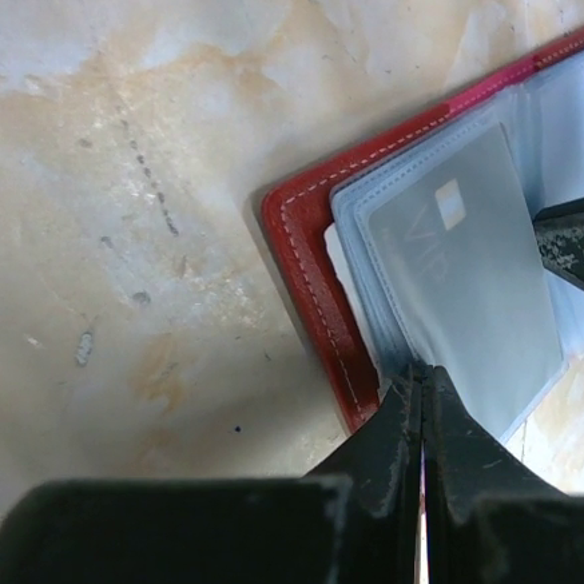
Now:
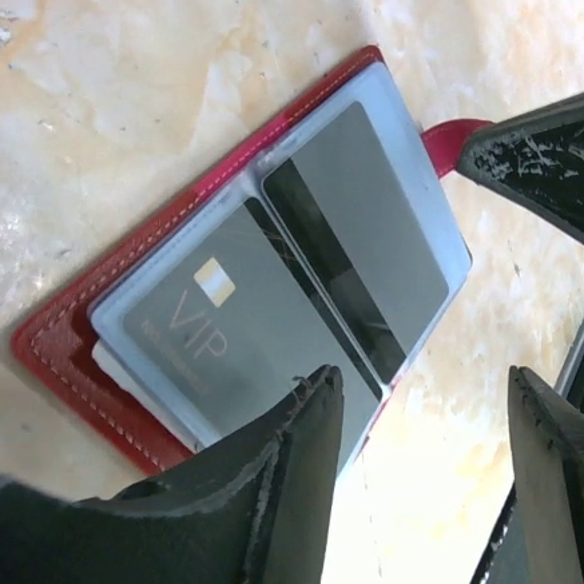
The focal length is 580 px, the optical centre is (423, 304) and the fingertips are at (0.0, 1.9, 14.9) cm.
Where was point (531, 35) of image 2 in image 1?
out of view
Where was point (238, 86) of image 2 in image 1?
[489, 37]
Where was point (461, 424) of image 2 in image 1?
out of view
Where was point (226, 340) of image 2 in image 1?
[447, 266]
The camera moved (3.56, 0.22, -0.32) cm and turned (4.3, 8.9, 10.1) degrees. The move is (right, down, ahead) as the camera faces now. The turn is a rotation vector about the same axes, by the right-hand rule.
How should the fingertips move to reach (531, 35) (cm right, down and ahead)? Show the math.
Same point in image 1: out of view, so can't triangulate
Depth ≈ 33.6 cm
Right of the camera = (x - centre x) * depth / focal length = (531 - 423) * 33.6 / 580 = 6.3 cm
Down from the camera = (y - centre y) * depth / focal length = (35 - 304) * 33.6 / 580 = -15.6 cm
Offset = (right, down, depth) - fingertips = (6.3, -15.6, 33.6) - (0.0, 1.9, 14.9) = (6.3, -17.5, 18.7) cm
If I closed now, would that point be between the fingertips? no
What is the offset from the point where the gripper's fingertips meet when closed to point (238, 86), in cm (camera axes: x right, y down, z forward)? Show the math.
Same point in image 1: (489, 37)
Lens distortion: small
Without the rotation = (489, 37) rotated by (-4.3, -8.9, -10.1) degrees = (356, 88)
Shift in x = 356 - 238 = 118 px
Pixels from centre = 356 - 423 = -67 px
Depth = (focal length * move right - pixels from centre * move ahead) / shift = (580 * 3.56 - (-67) * (-0.32)) / 118 = (2064.8 - 21.44) / 118 = 2043.36 / 118 = 17.3 cm
Right of the camera = (x - centre x) * depth / focal length = (238 - 423) * 17.3 / 580 = -5.5 cm
Down from the camera = (y - centre y) * depth / focal length = (86 - 304) * 17.3 / 580 = -6.5 cm
Offset = (right, down, depth) - fingertips = (-5.5, -6.5, 17.3) - (0.0, 1.9, 14.9) = (-5.5, -8.4, 2.4) cm
If I closed now, would that point be between the fingertips? no
